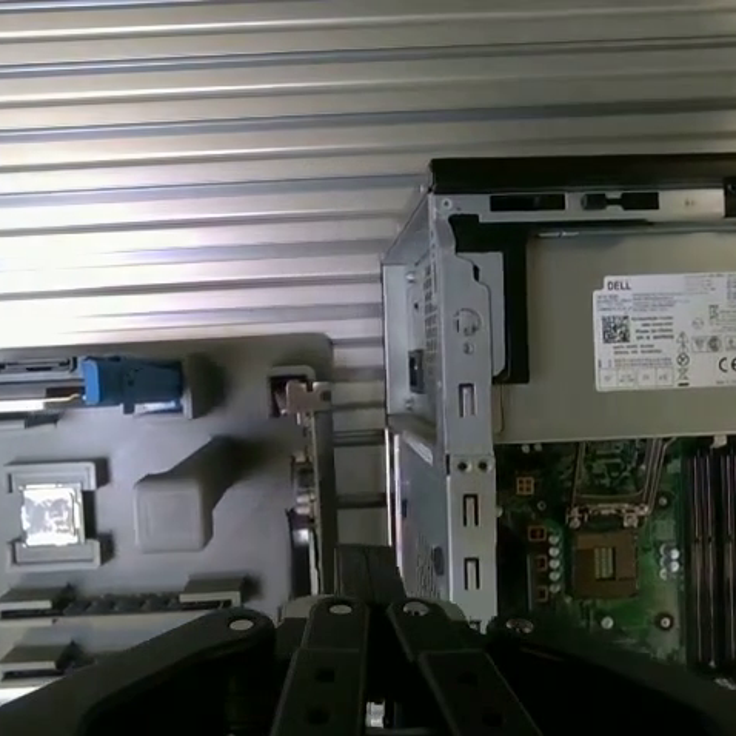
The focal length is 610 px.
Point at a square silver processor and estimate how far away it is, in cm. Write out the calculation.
Pixel: (53, 522)
Endpoints: (22, 515), (83, 515)
Size in the image = 83 − 22 = 61 px
Physical size ≈ 3.6 cm
Depth = focal length × physical size ÷ size in the image = 610 × 3.6 ÷ 61 = 36.0 cm
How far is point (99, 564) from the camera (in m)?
0.361
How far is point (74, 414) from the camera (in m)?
0.368
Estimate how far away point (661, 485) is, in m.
0.370
